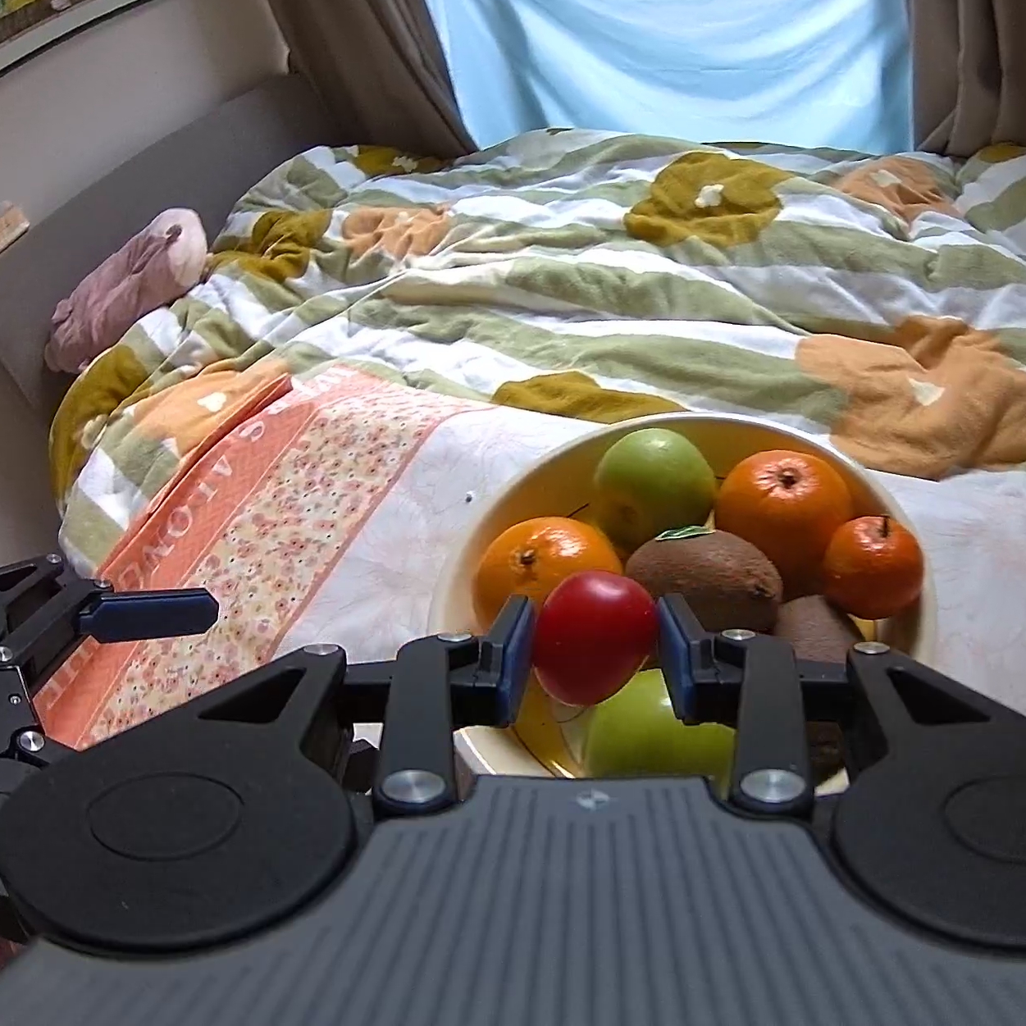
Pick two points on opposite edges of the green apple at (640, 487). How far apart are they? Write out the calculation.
True size ≈ 5.0 cm
Edge pixels: (595, 506), (706, 462)
Apparent size = √((706 - 595)² + (506 - 462)²) = 119 px
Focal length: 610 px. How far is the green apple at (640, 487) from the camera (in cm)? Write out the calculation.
Distance from the camera = focal length · true size / apparent size = 610 · 5.0 / 119 = 25.6 cm
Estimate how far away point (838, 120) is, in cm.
114.1
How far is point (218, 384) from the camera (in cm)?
84.6
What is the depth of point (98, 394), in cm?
80.5
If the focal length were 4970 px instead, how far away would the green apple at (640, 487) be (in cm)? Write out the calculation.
Distance from the camera = focal length · true size / apparent size = 4970 · 5.0 / 119 = 208.8 cm
